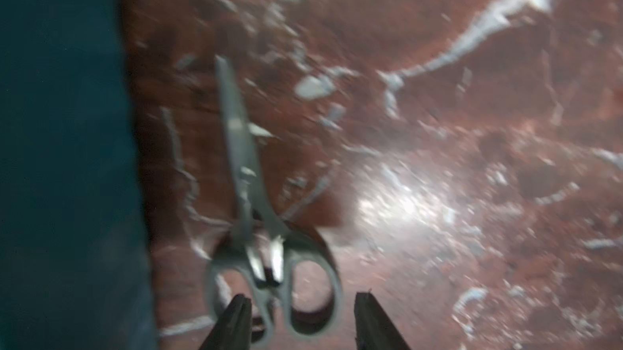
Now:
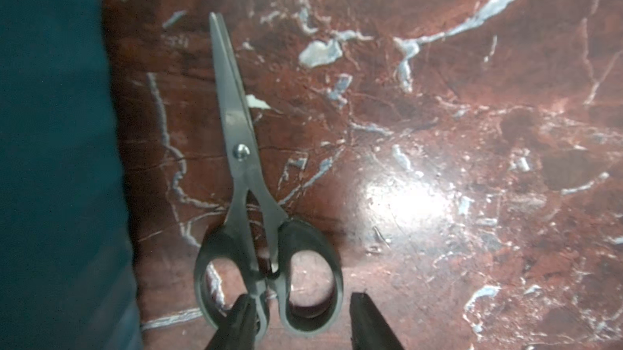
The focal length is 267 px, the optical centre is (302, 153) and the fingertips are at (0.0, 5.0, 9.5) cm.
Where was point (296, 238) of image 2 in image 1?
[297, 249]
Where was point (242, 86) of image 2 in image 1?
[247, 117]
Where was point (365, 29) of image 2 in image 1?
[353, 66]
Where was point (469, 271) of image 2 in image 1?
[457, 275]
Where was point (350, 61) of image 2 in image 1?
[340, 93]
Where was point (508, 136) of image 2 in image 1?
[485, 153]
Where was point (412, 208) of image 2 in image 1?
[401, 220]
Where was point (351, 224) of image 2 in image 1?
[347, 235]
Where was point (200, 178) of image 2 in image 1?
[209, 198]
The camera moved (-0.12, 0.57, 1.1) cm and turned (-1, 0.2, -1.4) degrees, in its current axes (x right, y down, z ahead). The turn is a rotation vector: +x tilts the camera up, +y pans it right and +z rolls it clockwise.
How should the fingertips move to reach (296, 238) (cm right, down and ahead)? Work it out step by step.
In image 1: (297, 249)
Lens distortion: small
Without the rotation = (297, 249) rotated by (1, -0.2, 1.4) degrees = (294, 244)
Parallax in y = 244 − 238 = 6 px, too small to triangulate
Depth by eye ≈ 9.9 cm
Right of the camera ≈ -0.2 cm
Down from the camera ≈ 3.0 cm
Offset = (right, down, depth) − fingertips = (-0.2, 3.0, 9.9) − (0.0, 5.0, 9.5) = (-0.2, -2.0, 0.4) cm
Would closing now pinch that exact spot? maybe
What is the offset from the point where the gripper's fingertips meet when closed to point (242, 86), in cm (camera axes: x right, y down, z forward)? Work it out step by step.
In image 1: (247, 117)
Lens distortion: small
Without the rotation = (247, 117) rotated by (1, -0.2, 1.4) degrees = (247, 111)
Parallax in y = 111 − 86 = 25 px
Pixels from centre = 111 − 153 = -42 px
Depth = (focal length × move down − pixels from centre × move ahead) ÷ parallax = (267 × 0.57 − (-42) × 1.1) ÷ 25 = (152.19 − (-46.2)) ÷ 25 = 198.39 ÷ 25 = 7.9 cm
Right of the camera ≈ -1.8 cm
Down from the camera ≈ -1.8 cm
Offset = (right, down, depth) − fingertips = (-1.8, -1.8, 7.9) − (0.0, 5.0, 9.5) = (-1.8, -6.8, -1.6) cm
Would closing now pinch that exact spot? no
